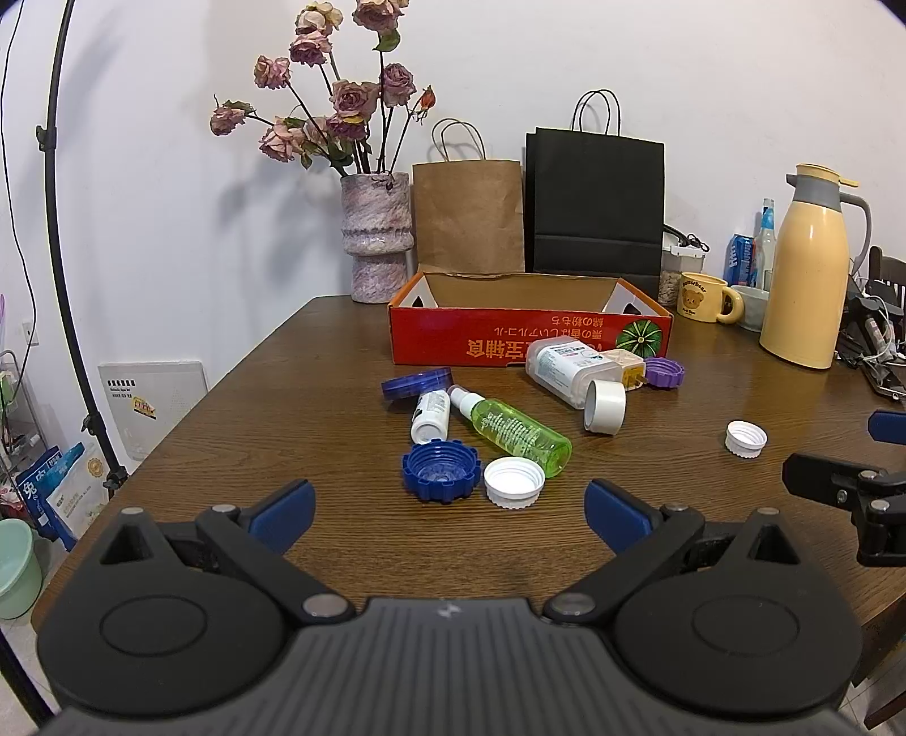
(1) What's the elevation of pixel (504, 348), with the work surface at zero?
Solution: It's 2.5 cm up.
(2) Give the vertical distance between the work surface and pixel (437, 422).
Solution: Its height is 2.6 cm.
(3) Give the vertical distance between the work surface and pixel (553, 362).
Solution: It's 3.8 cm up.
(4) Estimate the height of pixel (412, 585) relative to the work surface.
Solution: It's 0.0 cm up.
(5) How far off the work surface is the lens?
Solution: It's 19.1 cm up.
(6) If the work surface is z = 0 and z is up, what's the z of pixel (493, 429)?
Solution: Its height is 2.1 cm.
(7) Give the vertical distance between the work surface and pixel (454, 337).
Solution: Its height is 3.7 cm.
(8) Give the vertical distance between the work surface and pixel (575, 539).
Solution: Its height is 0.0 cm.
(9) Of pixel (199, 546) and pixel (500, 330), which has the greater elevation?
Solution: Pixel (199, 546) is higher.
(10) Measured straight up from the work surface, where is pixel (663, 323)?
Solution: Its height is 6.3 cm.
